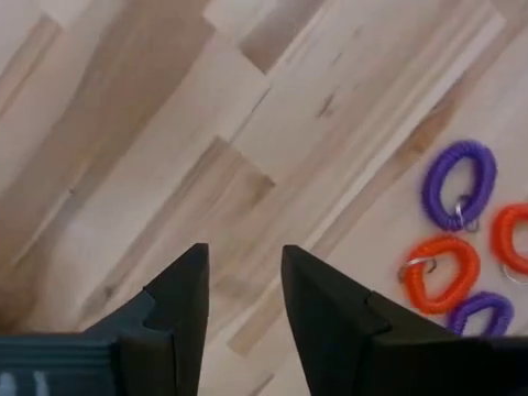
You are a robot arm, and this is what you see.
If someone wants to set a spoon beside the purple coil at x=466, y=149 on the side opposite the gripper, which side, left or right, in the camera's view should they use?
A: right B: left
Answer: A
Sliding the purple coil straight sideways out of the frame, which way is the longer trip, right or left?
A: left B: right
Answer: A
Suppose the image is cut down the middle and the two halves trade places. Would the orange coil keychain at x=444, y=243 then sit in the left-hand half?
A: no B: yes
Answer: B
